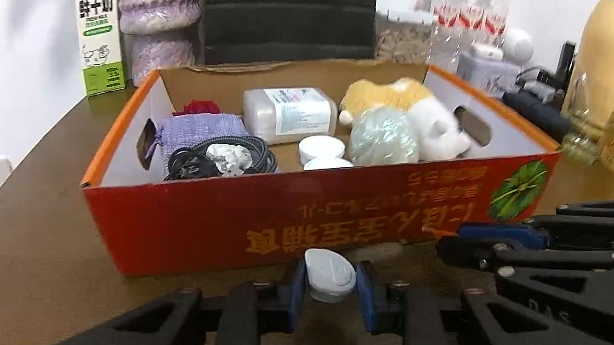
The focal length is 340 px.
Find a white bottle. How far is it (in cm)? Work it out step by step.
Location: (289, 115)
Edge pixels: (243, 117), (337, 114)
Apparent span = sqrt((337 - 243)^2 + (117 - 114)^2) = 94 px
Actual span: about 9.2 cm
Distance from the camera = focal length * actual span / apparent span = 340 * 9.2 / 94 = 33.3 cm
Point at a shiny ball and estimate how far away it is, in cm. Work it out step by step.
Location: (381, 143)
Edge pixels: (349, 138), (416, 133)
Apparent span = sqrt((416 - 349)^2 + (138 - 133)^2) = 67 px
Actual span: about 5.9 cm
Distance from the camera = focal length * actual span / apparent span = 340 * 5.9 / 67 = 29.9 cm
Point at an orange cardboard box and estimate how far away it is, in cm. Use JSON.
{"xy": [225, 230], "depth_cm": 18.1}
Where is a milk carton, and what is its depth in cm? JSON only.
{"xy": [99, 28], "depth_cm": 40.6}
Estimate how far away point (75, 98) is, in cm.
53.5
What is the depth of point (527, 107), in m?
0.472
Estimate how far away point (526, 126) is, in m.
0.265
